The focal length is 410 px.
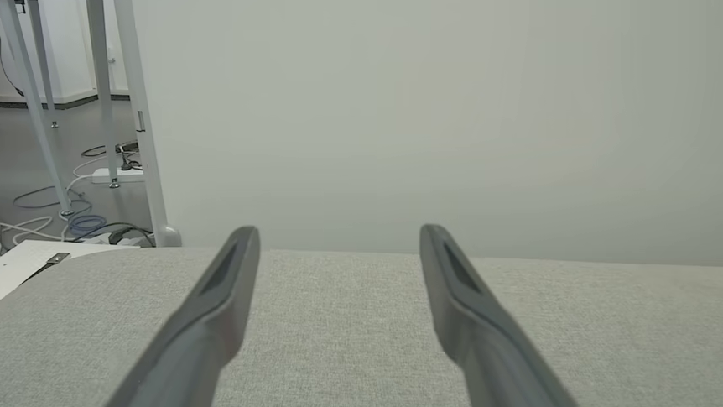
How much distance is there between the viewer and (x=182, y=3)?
0.570m

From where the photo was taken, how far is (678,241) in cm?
69.5

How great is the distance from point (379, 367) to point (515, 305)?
155 millimetres

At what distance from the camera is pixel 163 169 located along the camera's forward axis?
69.0cm

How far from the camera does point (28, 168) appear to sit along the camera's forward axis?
1.653 m

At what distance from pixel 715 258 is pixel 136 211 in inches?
58.48

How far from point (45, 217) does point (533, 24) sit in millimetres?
1486

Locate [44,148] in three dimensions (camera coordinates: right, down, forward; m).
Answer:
(-0.991, -0.176, 1.182)

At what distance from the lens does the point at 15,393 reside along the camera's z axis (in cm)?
26.1

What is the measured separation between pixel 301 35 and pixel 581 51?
385 mm

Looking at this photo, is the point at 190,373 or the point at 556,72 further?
the point at 556,72

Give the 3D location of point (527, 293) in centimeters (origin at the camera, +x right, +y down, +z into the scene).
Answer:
(15.9, 8.6, 40.7)

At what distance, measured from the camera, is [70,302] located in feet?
1.177

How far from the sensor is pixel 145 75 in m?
0.619

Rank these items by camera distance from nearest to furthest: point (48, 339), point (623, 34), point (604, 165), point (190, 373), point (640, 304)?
point (190, 373) < point (48, 339) < point (640, 304) < point (623, 34) < point (604, 165)

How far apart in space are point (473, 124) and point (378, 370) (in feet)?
1.426

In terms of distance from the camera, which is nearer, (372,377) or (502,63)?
(372,377)

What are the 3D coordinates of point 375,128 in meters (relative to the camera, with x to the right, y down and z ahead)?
(0.021, -0.116, 0.637)

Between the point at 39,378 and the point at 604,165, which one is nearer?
the point at 39,378

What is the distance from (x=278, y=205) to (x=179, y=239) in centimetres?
21.7

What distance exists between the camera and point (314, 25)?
0.577m

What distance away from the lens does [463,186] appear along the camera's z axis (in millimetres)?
669

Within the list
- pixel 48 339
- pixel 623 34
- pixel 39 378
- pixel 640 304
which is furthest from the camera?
pixel 623 34
